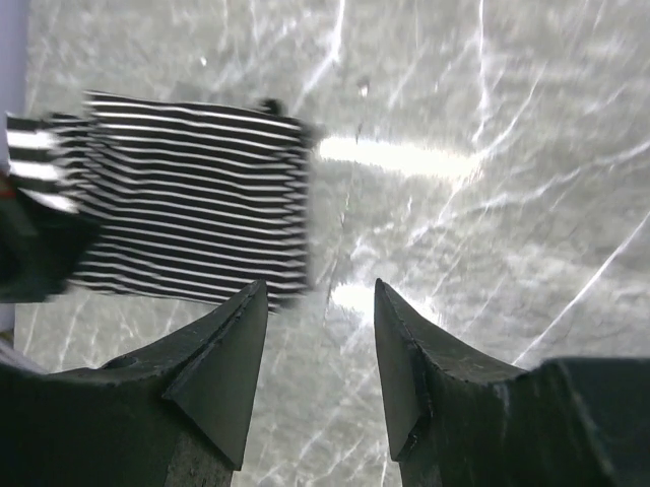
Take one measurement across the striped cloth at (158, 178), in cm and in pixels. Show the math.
Physical size ≈ 19.2 cm
Edge pixels: (152, 295), (163, 103)
Apparent size = √((163 − 152)² + (295 − 103)²) = 192 px
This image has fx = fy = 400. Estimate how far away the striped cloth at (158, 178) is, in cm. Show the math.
Depth = focal length × physical size / apparent size = 400 × 19.2 / 192 = 40.0 cm
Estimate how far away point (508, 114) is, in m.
0.269
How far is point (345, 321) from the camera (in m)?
0.336
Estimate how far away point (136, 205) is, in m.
0.392
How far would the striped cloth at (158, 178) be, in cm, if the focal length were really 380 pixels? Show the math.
Depth = focal length × physical size / apparent size = 380 × 19.2 / 192 = 38.0 cm
